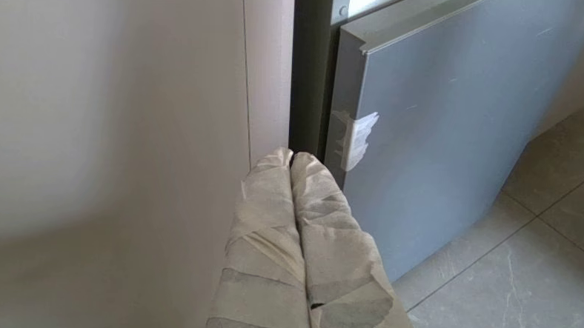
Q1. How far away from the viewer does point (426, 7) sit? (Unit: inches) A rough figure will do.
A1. ~24 inches

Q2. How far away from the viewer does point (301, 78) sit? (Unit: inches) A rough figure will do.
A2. ~26 inches

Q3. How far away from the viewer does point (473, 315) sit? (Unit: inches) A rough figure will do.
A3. ~48 inches

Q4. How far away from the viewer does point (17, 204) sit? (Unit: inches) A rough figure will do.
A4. ~19 inches

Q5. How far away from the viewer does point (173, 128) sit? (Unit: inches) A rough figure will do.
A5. ~22 inches

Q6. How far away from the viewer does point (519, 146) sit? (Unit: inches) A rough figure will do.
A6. ~45 inches

